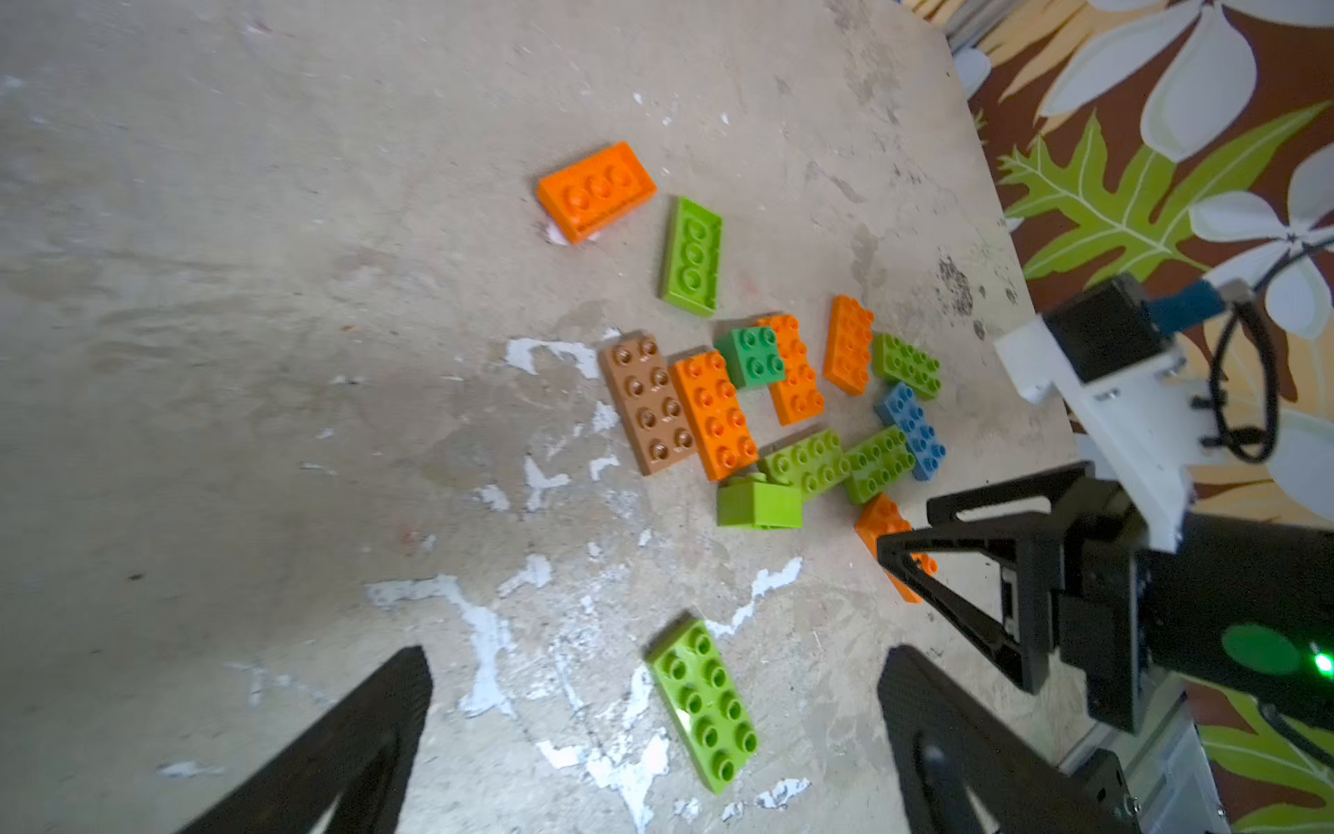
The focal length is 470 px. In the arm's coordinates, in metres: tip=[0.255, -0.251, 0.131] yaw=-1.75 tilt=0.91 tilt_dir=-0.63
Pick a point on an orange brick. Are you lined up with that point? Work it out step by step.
Orange brick: pixel (604, 186)
Spot straight below the gripper: (520, 622)
Error right in the image: about 0.022 m
Error up in the image: about 0.204 m
Image right, in the arm's axes = (cos(yaw), sin(yaw)) = (cos(-1.75), sin(-1.75)) = (-0.178, -0.984)
Image up, in the arm's axes = (-sin(yaw), cos(yaw)) = (0.984, -0.178)
Move = error right * image right + error up * image up = 0.022 * (-0.178, -0.984) + 0.204 * (0.984, -0.178) = (0.197, -0.058) m
New position = tip + move = (0.255, -0.251) + (0.197, -0.058) = (0.452, -0.309) m
Distance to move = sqrt(0.197^2 + (-0.058)^2) = 0.205 m
Lined up (within 0.02 m)? 0.205 >= 0.02, so no
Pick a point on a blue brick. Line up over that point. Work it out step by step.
Blue brick: pixel (900, 412)
Spot straight below the gripper: (520, 622)
Error right in the image: about 0.259 m
Error up in the image: about 0.122 m
Image right, in the arm's axes = (cos(yaw), sin(yaw)) = (cos(-1.75), sin(-1.75)) = (-0.178, -0.984)
Image up, in the arm's axes = (-sin(yaw), cos(yaw)) = (0.984, -0.178)
Move = error right * image right + error up * image up = 0.259 * (-0.178, -0.984) + 0.122 * (0.984, -0.178) = (0.074, -0.277) m
New position = tip + move = (0.255, -0.251) + (0.074, -0.277) = (0.329, -0.528) m
Distance to move = sqrt(0.074^2 + (-0.277)^2) = 0.287 m
Lined up already (within 0.02 m)? 0.287 >= 0.02, so no
